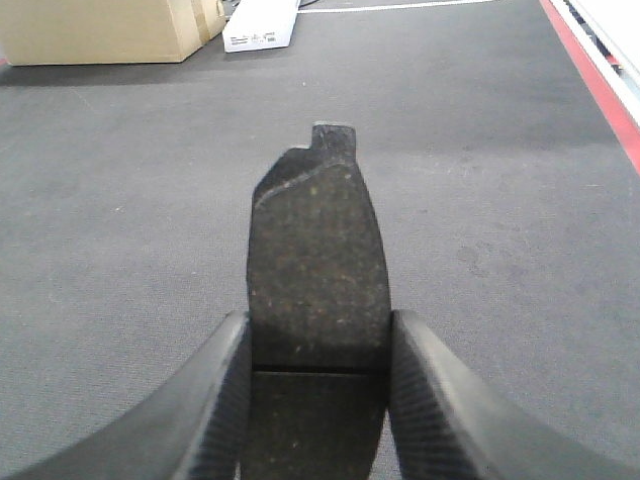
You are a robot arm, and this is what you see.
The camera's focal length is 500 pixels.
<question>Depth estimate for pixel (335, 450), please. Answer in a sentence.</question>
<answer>The range from the camera to pixel (335, 450) is 12.6 centimeters.</answer>
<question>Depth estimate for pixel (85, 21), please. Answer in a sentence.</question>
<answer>The range from the camera to pixel (85, 21) is 105.3 centimeters.</answer>
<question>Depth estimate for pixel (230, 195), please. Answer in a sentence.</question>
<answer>The range from the camera to pixel (230, 195) is 62.7 centimeters.</answer>
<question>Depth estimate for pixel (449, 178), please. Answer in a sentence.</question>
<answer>The range from the camera to pixel (449, 178) is 60.3 centimeters.</answer>
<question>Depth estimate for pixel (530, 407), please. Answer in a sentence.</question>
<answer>The range from the camera to pixel (530, 407) is 36.2 centimeters.</answer>
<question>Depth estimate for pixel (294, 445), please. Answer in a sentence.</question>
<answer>The range from the camera to pixel (294, 445) is 12.5 centimeters.</answer>
